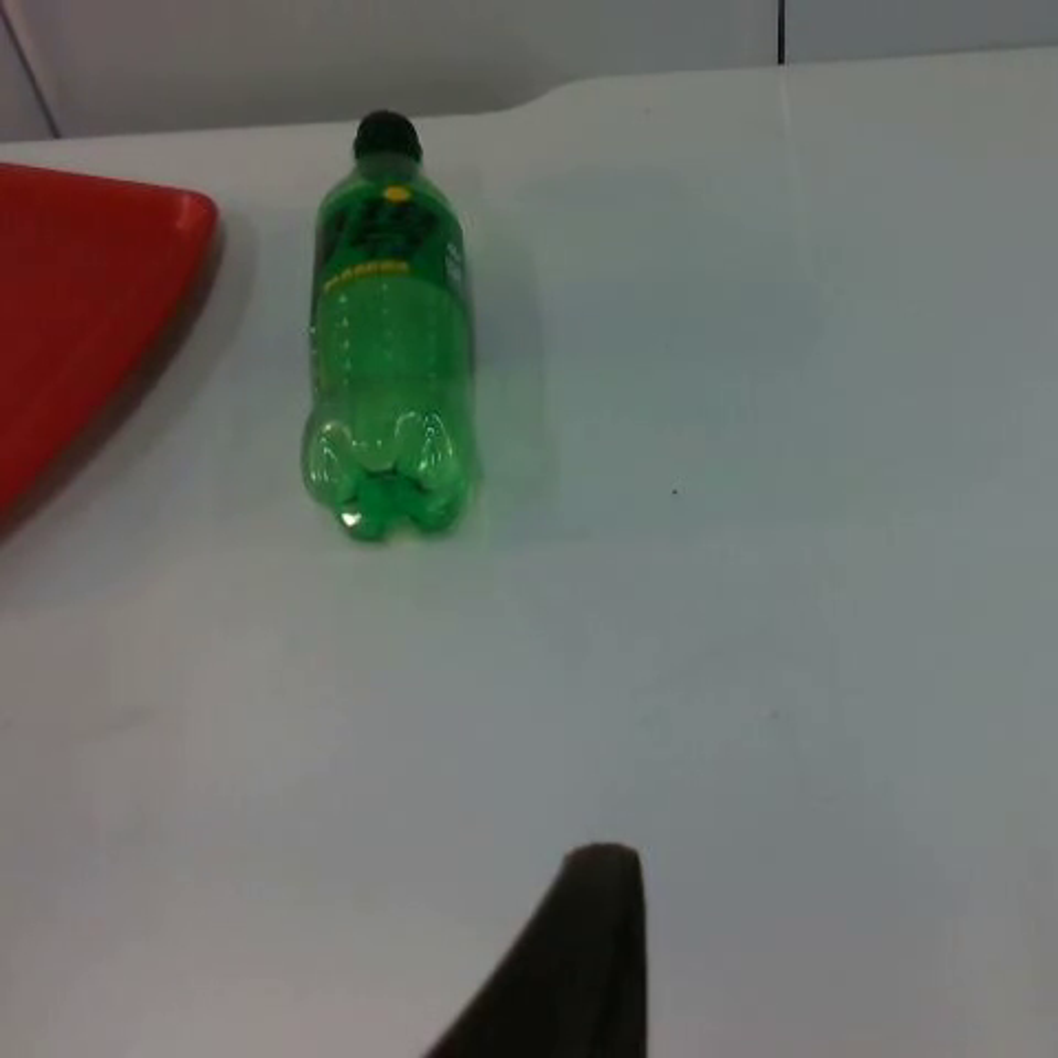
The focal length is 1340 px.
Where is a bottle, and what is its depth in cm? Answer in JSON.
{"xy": [389, 457], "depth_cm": 48.8}
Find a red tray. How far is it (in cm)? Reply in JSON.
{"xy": [100, 254], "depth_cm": 63.4}
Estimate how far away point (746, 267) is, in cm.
61.8
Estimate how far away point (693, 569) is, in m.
0.502
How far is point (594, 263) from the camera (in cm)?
62.4
